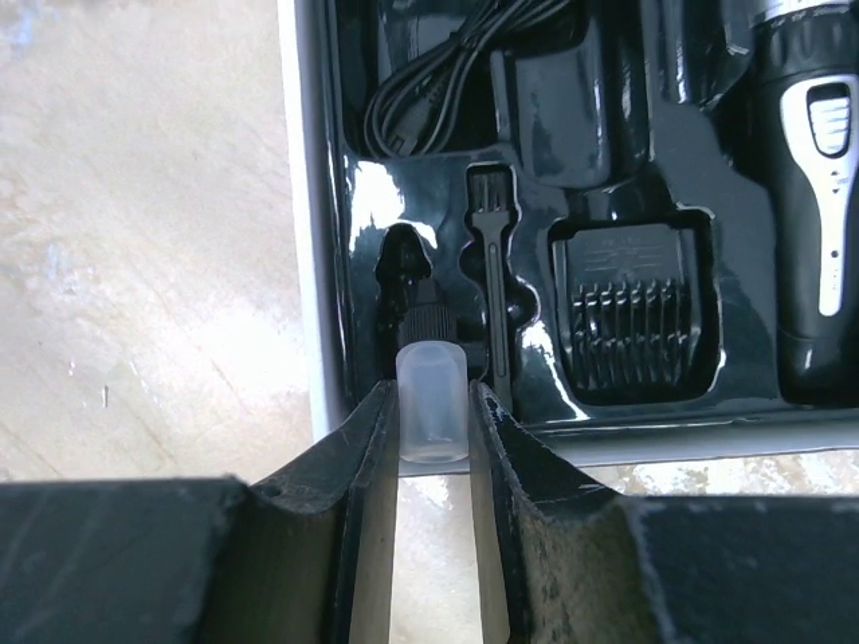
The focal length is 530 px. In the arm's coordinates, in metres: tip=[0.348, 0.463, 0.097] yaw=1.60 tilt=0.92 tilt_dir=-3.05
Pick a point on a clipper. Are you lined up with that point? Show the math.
Clipper: pixel (819, 242)
Spot straight below the gripper: (436, 392)
Offset right in the image ≈ 0.120 m
Offset up in the image ≈ 0.048 m
Image right, in the arm's axes = (cos(yaw), sin(yaw)) = (cos(1.60), sin(1.60)) = (-0.029, 1.000)
Image up, in the arm's axes = (-sin(yaw), cos(yaw)) = (-1.000, -0.029)
Move = offset right × image right + offset up × image up = 0.120 × (-0.029, 1.000) + 0.048 × (-1.000, -0.029) = (-0.051, 0.119) m
Goal = tip + move = (0.348, 0.463) + (-0.051, 0.119) = (0.297, 0.582) m
Distance to move = √((-0.051)² + 0.119²) = 0.129 m
Lined up (within 0.02 m)? 0.129 ≥ 0.02, so no
